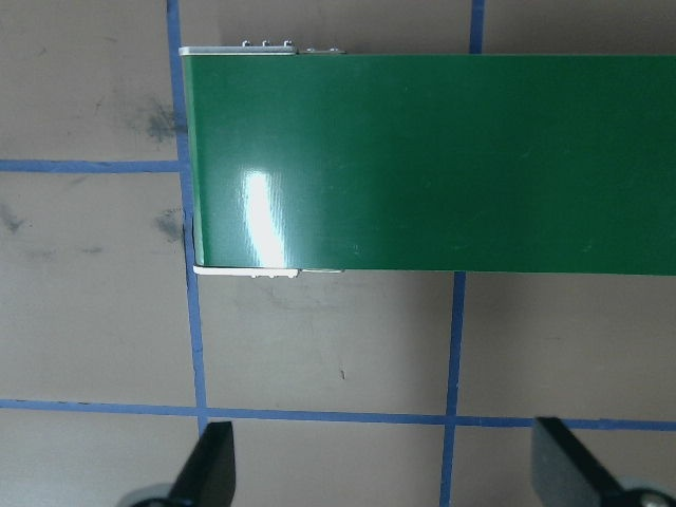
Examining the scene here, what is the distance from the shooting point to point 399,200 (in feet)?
1.155

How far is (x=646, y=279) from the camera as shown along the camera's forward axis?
424mm

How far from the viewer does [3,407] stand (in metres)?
0.491

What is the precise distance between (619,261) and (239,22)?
0.345 meters

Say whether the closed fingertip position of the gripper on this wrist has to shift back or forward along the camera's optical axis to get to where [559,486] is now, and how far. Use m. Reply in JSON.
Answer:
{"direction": "back", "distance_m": 0.033}

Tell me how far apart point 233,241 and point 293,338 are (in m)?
0.132

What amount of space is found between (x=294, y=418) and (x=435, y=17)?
37.9cm

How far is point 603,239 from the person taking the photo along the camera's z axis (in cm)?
35.1

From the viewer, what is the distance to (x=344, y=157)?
348mm

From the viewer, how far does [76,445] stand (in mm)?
498

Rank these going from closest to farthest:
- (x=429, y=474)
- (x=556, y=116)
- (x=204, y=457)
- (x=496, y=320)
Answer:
(x=204, y=457)
(x=556, y=116)
(x=496, y=320)
(x=429, y=474)

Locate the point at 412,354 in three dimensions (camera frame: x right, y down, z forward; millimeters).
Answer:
(65, 94, 453)

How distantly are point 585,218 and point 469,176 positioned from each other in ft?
0.290

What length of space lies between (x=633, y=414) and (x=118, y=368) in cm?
49.1

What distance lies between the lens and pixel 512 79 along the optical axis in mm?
329

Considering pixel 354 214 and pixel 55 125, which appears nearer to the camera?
pixel 354 214

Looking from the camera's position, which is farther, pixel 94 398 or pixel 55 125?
pixel 94 398

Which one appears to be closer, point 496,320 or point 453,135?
point 453,135

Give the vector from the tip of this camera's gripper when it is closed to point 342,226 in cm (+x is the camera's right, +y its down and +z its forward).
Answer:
(-1.2, -7.8, 19.8)

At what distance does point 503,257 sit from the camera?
356 mm

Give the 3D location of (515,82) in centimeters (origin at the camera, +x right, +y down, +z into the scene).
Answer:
(11.7, -11.5, 33.0)

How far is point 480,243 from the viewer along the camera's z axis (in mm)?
355

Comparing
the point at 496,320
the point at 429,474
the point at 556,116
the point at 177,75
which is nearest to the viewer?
the point at 556,116

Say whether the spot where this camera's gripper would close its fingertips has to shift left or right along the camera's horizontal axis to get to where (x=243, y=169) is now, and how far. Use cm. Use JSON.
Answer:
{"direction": "left", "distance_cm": 8.4}

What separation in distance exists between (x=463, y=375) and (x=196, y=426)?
10.42 inches

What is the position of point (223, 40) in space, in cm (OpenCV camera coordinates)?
(-9.7, -17.2, 39.7)

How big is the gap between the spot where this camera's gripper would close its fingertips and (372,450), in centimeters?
34.7
